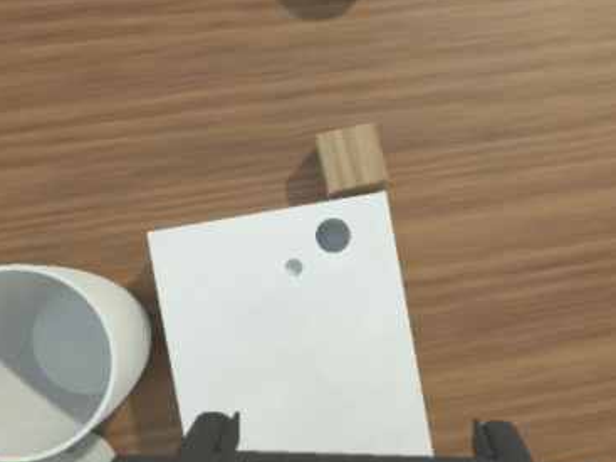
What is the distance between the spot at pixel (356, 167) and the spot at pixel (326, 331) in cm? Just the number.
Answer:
8
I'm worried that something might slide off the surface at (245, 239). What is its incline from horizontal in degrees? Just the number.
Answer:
0
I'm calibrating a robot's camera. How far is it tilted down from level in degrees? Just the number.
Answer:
87
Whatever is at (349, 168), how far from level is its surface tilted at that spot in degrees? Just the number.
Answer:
0
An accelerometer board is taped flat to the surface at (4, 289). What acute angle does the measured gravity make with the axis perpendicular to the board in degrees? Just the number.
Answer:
86
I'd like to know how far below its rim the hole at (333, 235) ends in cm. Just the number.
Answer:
3
